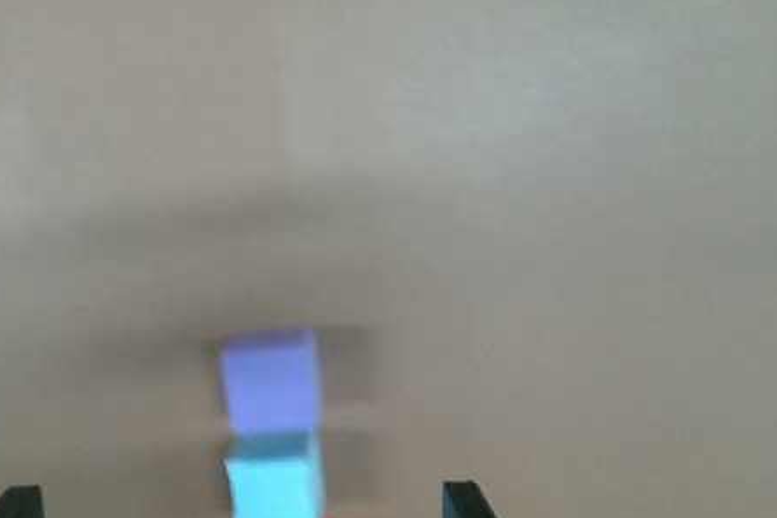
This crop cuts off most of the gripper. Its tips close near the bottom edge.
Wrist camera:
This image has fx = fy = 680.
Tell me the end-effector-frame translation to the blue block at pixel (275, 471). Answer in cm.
right 0.4 / down 13.7 / forward 30.7
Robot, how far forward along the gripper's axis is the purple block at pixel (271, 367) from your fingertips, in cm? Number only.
30.9
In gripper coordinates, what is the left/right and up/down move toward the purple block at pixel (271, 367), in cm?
right 0.1 / down 6.0
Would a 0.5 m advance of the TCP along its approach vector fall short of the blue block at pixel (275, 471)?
No.
